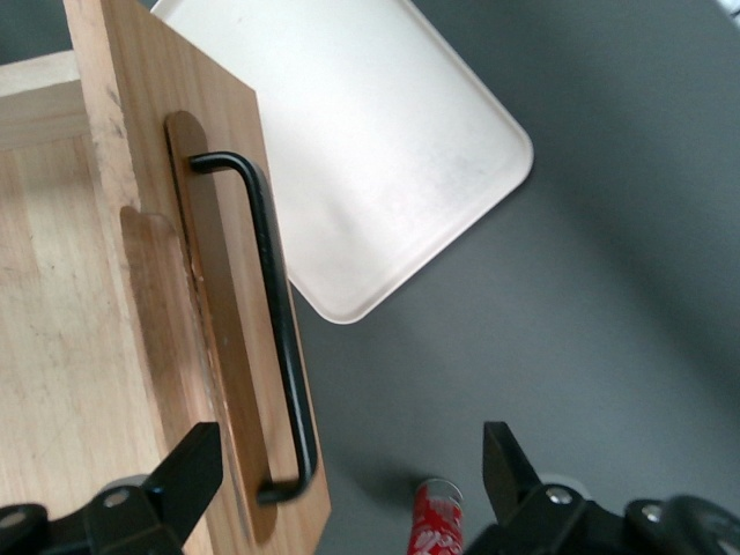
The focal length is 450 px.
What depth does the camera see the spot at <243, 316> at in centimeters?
22.5
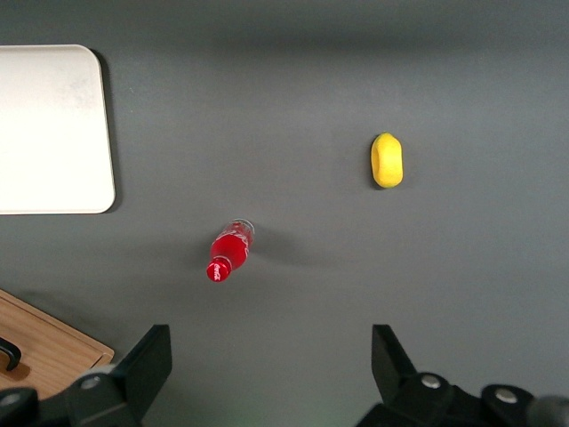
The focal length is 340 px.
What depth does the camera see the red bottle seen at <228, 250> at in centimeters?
45.7
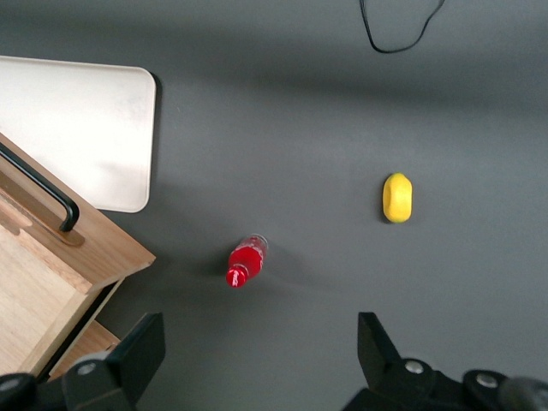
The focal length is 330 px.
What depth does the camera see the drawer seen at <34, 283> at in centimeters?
43.5
